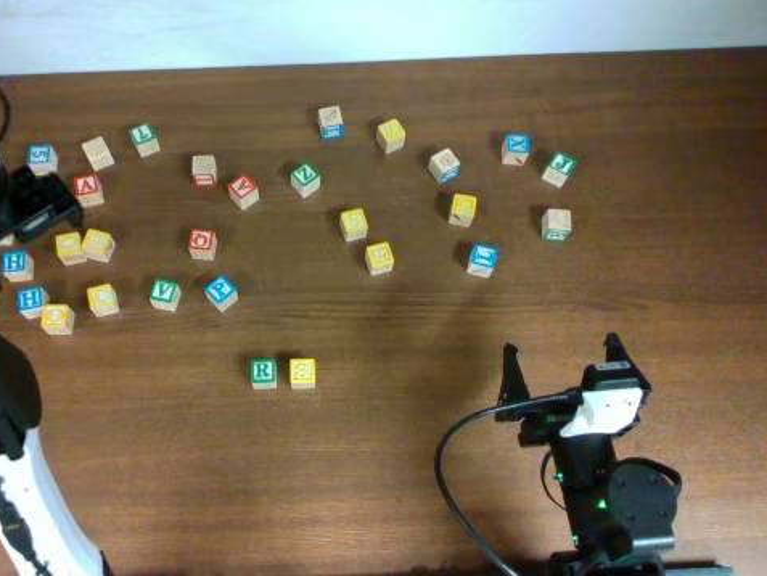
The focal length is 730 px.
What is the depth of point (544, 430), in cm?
70.8
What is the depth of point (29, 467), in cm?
58.2
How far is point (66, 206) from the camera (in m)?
0.75
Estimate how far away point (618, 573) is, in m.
0.65
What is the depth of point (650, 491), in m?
0.60
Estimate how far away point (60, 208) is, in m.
0.75
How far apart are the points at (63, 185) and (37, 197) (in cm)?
3.7
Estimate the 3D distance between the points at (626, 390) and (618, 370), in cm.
2.1
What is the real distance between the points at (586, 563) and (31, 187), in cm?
63.8
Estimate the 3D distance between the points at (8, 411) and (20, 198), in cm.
26.7
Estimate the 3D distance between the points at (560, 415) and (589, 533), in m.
0.11
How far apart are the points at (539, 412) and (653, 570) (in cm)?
16.5
